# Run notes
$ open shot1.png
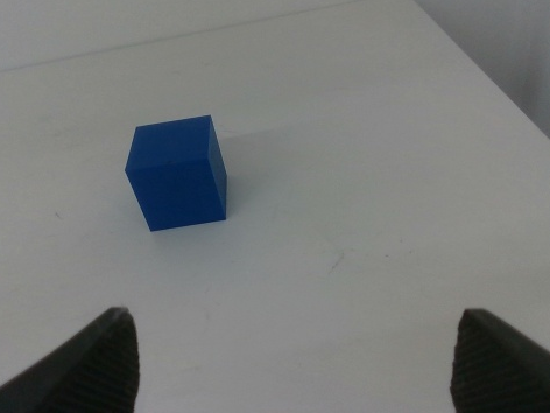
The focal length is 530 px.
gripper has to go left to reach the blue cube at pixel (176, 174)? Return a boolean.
true

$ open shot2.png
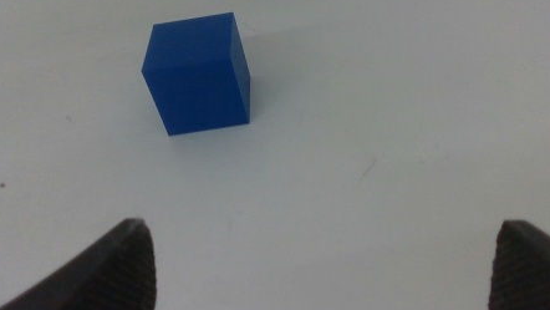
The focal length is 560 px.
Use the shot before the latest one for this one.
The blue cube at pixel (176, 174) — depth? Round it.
12 inches

